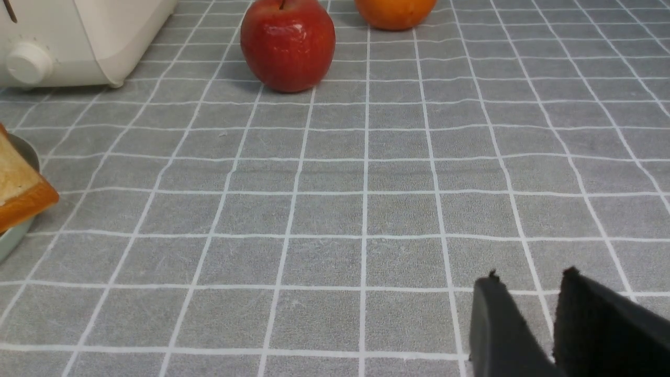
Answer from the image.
| distance from the spot at pixel (267, 313) to the spot at pixel (387, 360) (inches) | 2.7 |
| range the spot at pixel (276, 193) to the spot at pixel (182, 112) (inches) | 5.5 |
| the spot at pixel (316, 163) camera range (inches) | 13.9 |
| camera range to the spot at pixel (387, 360) (inches) | 9.3 |
| the spot at pixel (276, 193) camera range (inches) | 12.9 |
| the spot at pixel (182, 112) depth from viewpoint (inches) | 16.1 |
| the spot at pixel (524, 336) ↔ the spot at pixel (388, 32) distance (inches) | 18.5 |
| more remote of the spot at pixel (524, 336) and the spot at pixel (388, 32) | spot at pixel (388, 32) |
